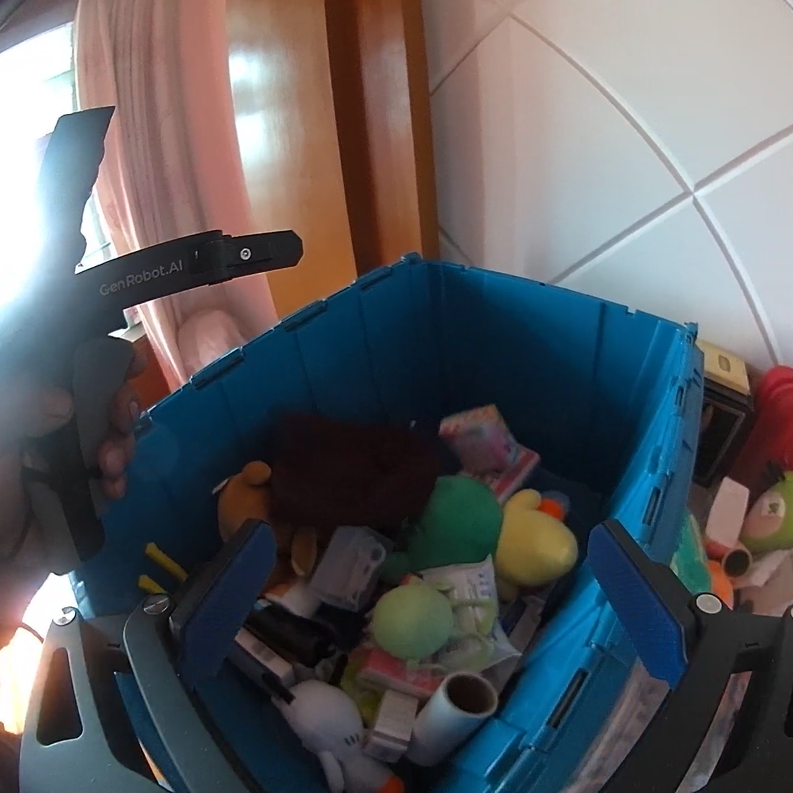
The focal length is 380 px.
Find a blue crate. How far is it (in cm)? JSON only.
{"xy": [593, 382], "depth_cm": 47.0}
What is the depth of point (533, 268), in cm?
64.5
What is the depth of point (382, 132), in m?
0.504
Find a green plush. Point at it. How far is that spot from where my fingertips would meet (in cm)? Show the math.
Where the fingertips would meet: at (435, 515), depth ≈ 12.9 cm
Green plush: at (459, 525), depth ≈ 35.2 cm
Forward = object depth − fingertip depth = 35.2 − 12.9 = 22.3 cm
Right of the fingertips ≈ 2.4 cm
Down from the fingertips ≈ 7.3 cm
Total distance = √(forward² + right² + down²) = √(22.3² + 2.4² + 7.3²) = 23.6 cm
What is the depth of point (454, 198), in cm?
63.2
